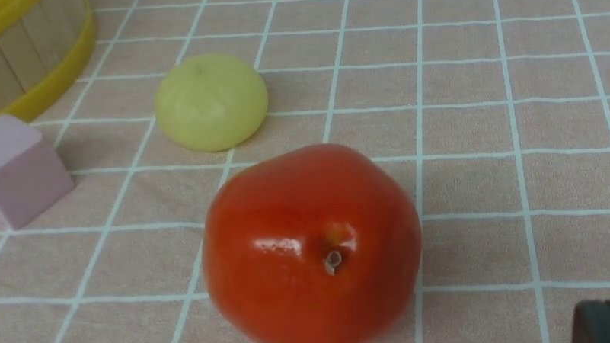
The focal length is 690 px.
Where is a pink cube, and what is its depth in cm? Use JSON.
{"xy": [7, 167], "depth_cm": 30.9}
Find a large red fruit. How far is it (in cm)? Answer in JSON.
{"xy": [311, 249], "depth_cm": 21.7}
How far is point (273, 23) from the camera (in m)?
0.443
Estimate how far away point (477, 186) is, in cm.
32.8
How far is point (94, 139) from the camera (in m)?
0.373
